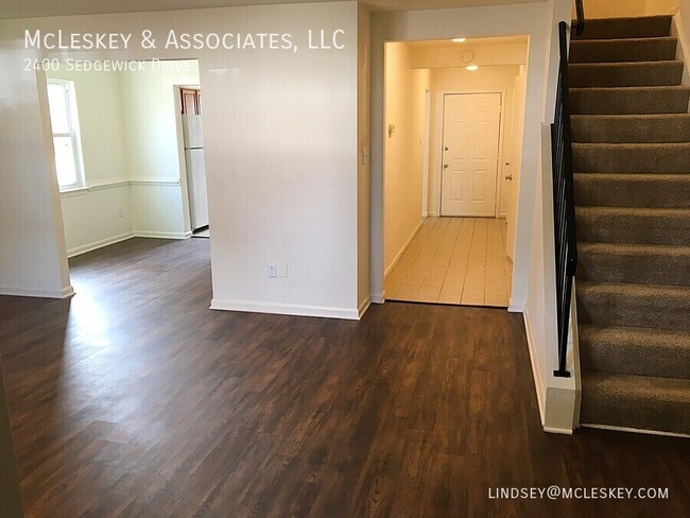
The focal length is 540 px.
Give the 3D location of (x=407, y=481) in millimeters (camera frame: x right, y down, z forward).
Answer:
(272, 973, 2365)

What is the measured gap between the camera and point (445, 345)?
3871 millimetres

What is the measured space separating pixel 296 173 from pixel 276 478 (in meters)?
2.52

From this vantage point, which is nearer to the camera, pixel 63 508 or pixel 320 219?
pixel 63 508

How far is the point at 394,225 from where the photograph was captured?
612cm

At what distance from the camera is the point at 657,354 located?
287cm

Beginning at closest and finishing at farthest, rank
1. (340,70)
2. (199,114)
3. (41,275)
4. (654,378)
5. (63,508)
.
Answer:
(63,508)
(654,378)
(340,70)
(41,275)
(199,114)

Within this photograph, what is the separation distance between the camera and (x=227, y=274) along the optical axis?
4.67m

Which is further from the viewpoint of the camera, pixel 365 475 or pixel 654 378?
pixel 654 378

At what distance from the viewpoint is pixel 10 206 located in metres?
4.98

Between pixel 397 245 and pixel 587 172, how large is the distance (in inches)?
113

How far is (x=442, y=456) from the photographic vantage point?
8.34 feet

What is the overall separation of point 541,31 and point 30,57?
4211 millimetres

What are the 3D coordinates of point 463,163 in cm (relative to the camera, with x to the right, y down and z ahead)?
(205, -165, 937)

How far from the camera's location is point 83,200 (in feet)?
22.8

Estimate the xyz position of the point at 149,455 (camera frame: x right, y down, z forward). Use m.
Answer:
(-0.93, 0.94, 2.57)

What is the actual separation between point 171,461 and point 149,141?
598 centimetres

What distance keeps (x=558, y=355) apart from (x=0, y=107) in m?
4.91

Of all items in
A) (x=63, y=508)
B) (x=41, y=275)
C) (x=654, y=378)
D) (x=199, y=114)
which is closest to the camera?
(x=63, y=508)

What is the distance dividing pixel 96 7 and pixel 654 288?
4.37 metres

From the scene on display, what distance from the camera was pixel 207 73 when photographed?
14.1ft

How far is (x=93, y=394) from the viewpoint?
10.5 feet

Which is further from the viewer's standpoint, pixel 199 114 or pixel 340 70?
pixel 199 114
